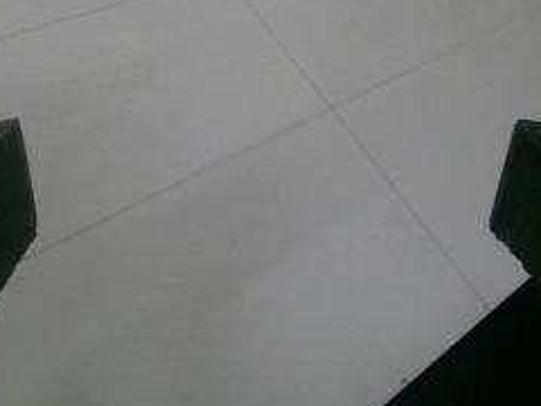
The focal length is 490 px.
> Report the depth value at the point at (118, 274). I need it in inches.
6.6 inches, roughly.
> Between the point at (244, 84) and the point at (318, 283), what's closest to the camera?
I'd say the point at (318, 283).
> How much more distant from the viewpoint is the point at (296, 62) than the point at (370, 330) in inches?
Around 1.8 inches, I think.
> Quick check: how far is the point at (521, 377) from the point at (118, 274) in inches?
About 6.2 inches, straight-line.
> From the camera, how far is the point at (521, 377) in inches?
7.8 inches, roughly.
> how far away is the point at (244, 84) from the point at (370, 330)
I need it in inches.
Around 4.6 inches.
